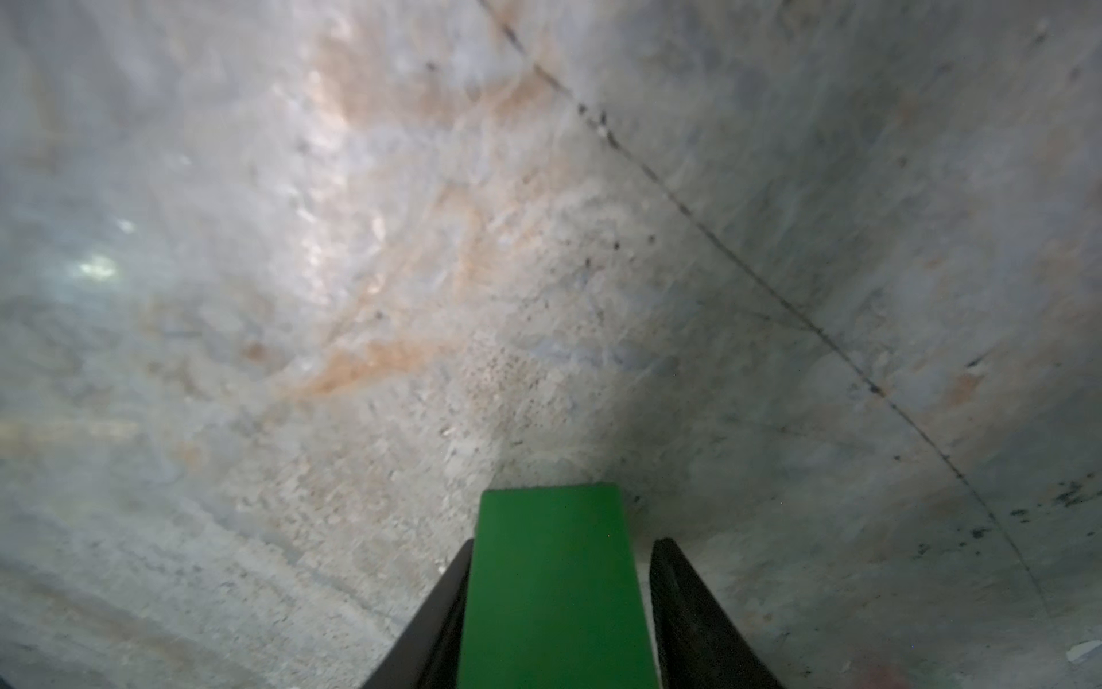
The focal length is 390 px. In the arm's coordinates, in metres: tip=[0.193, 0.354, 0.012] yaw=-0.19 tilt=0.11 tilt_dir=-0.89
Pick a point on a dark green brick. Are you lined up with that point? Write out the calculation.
Dark green brick: pixel (554, 584)
Spot straight below the gripper: (561, 532)
Gap right in the image ≈ -0.004 m
Gap up in the image ≈ 0.019 m, ignoring height (the point only appears below the landing spot because of the viewpoint)
Image right, in the arm's axes = (cos(yaw), sin(yaw)) = (cos(-0.19), sin(-0.19)) = (0.982, -0.189)
Image up, in the arm's axes = (-sin(yaw), cos(yaw)) = (0.189, 0.982)
Move = gap right * image right + gap up * image up = -0.004 * (0.982, -0.189) + 0.019 * (0.189, 0.982) = (0.000, 0.019) m
New position = tip + move = (0.193, 0.354) + (0.000, 0.019) = (0.193, 0.373) m
Length of the move = sqrt(0.000^2 + 0.019^2) = 0.019 m
Lined up (within 0.02 m)? 0.019 < 0.02, so yes
